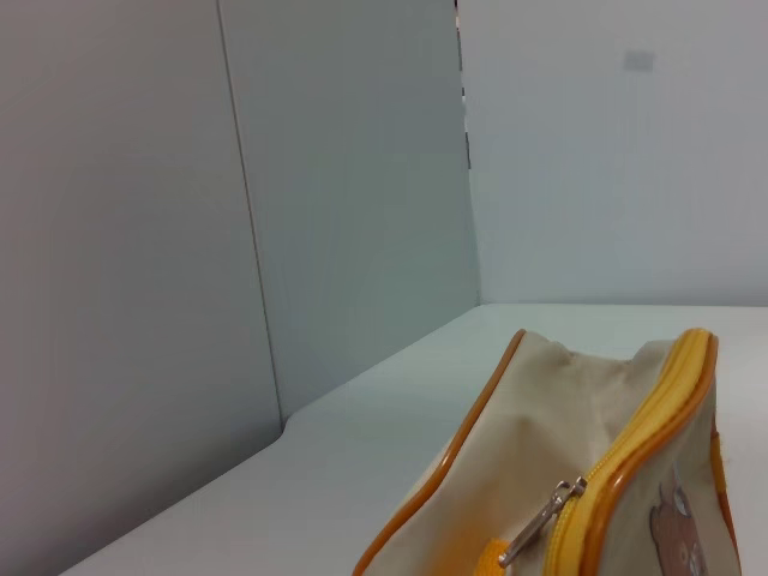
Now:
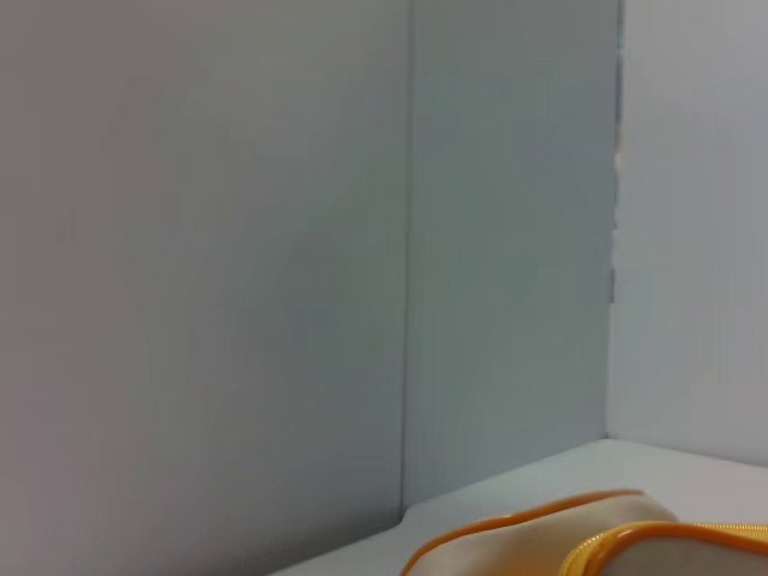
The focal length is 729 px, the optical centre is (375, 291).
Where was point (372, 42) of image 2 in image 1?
out of view
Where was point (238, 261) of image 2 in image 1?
[26, 184]
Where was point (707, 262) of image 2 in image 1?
[555, 112]
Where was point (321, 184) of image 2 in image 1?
[115, 79]
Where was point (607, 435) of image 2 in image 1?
[482, 301]
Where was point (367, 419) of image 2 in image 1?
[228, 335]
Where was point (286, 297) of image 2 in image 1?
[99, 218]
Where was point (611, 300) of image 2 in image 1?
[468, 167]
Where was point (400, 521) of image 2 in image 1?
[283, 430]
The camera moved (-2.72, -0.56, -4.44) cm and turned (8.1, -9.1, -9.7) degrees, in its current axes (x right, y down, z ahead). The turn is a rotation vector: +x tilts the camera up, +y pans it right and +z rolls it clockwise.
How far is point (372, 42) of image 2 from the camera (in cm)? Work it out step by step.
In image 1: out of view, so can't triangulate
Estimated depth ≈ 58.5 cm
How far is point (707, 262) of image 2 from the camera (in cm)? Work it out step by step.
In image 1: (555, 112)
Lens distortion: small
Corrected for the turn = (555, 112) rotated by (-8.1, 9.1, 9.7) degrees = (699, 255)
Disparity in x = 699 − 707 = -8 px, too small to triangulate
Estimated depth ≈ 85.8 cm
